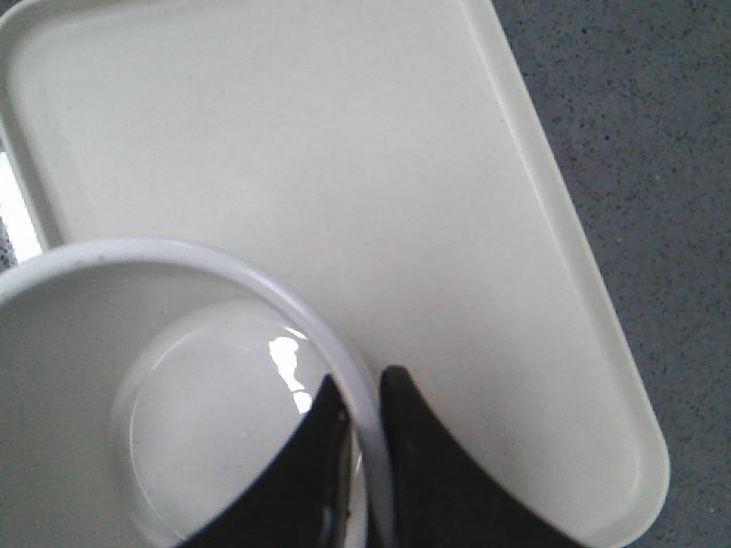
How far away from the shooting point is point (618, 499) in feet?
0.865

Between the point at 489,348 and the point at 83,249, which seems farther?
the point at 489,348

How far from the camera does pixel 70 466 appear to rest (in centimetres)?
14.4

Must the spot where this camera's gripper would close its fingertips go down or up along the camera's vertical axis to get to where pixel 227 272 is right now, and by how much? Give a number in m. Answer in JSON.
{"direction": "up", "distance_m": 0.030}

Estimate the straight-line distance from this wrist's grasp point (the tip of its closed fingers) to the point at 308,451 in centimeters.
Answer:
3.6

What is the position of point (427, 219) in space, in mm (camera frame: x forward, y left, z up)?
(260, -30, 19)

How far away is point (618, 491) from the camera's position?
0.265m

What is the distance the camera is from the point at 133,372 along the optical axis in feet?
0.540

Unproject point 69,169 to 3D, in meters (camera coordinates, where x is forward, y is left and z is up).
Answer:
(0.228, 0.118, 0.037)

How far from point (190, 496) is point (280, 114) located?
15.8 cm

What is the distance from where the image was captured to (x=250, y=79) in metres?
0.249

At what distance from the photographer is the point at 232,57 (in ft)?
0.815

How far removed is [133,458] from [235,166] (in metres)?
0.126

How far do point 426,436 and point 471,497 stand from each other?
17mm

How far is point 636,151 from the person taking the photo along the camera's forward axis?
0.291 meters

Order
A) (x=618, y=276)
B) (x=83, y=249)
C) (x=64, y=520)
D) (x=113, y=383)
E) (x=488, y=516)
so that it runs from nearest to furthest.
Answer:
(x=488, y=516) → (x=83, y=249) → (x=64, y=520) → (x=113, y=383) → (x=618, y=276)

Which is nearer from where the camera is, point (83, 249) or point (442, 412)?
point (83, 249)

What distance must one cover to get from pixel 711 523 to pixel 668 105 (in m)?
0.212

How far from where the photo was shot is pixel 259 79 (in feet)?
0.820

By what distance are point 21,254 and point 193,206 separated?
67 mm

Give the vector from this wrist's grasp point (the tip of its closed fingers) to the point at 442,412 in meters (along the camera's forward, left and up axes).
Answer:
(0.135, -0.033, -0.036)

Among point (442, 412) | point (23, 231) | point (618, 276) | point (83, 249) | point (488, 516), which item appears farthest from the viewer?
point (618, 276)

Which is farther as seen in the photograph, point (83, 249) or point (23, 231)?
point (23, 231)

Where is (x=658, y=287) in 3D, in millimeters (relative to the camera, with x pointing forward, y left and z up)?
(285, -149, -13)

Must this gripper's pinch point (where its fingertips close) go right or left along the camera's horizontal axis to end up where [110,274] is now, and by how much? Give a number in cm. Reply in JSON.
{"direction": "left", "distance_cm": 5.7}

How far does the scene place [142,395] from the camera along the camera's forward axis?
6.62 inches

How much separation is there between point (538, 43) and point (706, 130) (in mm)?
105
